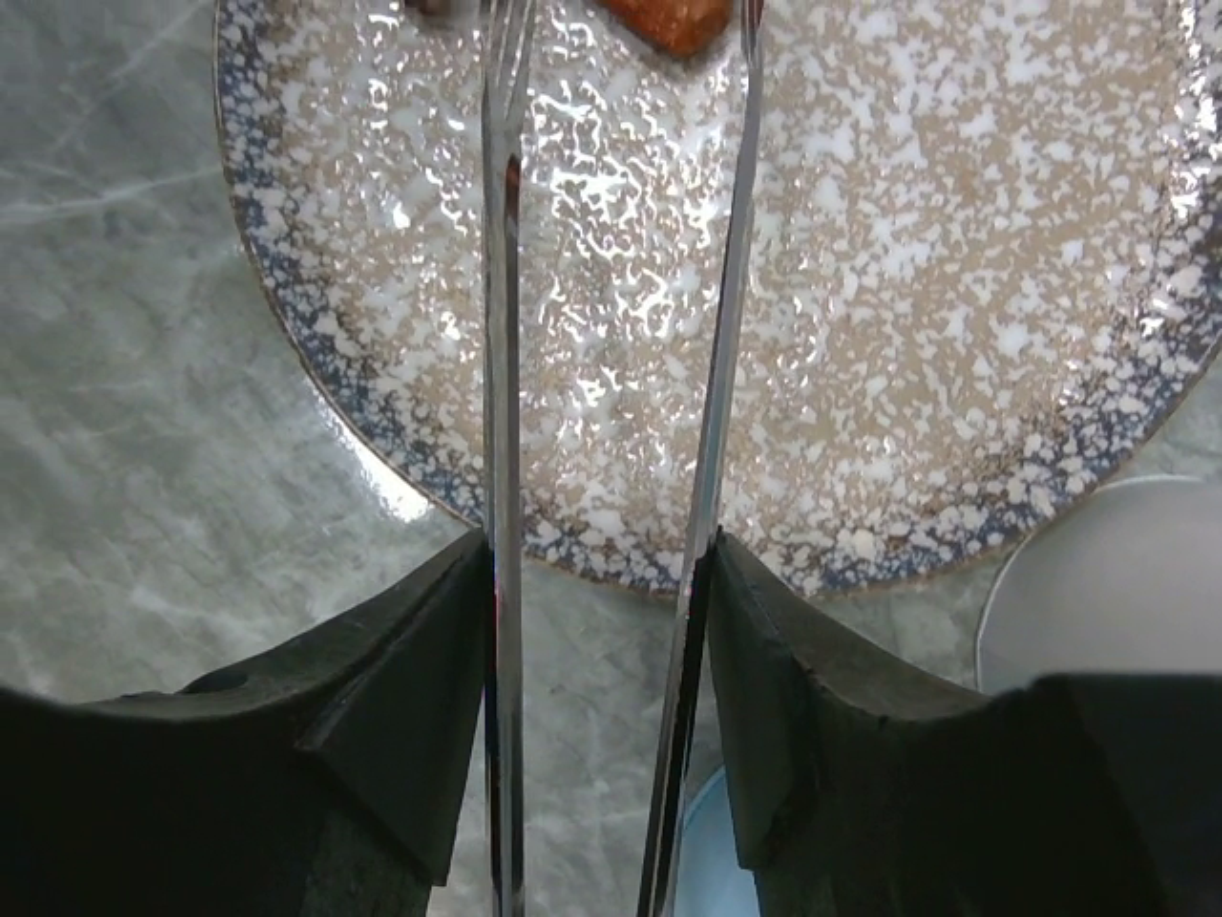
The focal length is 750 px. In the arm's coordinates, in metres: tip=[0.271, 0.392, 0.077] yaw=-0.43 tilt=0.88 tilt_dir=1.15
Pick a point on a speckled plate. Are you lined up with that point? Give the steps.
Speckled plate: at (982, 300)
Where the gripper would land if lowered vertically: (608, 526)
Error right in the image: about 0.102 m
Error up in the image: about 0.060 m
Image right, in the arm's axes = (cos(yaw), sin(yaw)) = (cos(-0.43), sin(-0.43)) = (0.909, -0.417)
Image up, in the arm's axes = (-sin(yaw), cos(yaw)) = (0.417, 0.909)
Move = error right * image right + error up * image up = 0.102 * (0.909, -0.417) + 0.060 * (0.417, 0.909) = (0.118, 0.012) m
New position = tip + move = (0.271, 0.392) + (0.118, 0.012) = (0.389, 0.404) m
Length of the move = sqrt(0.118^2 + 0.012^2) = 0.119 m
Lined up (within 0.02 m)? 0.119 >= 0.02, so no
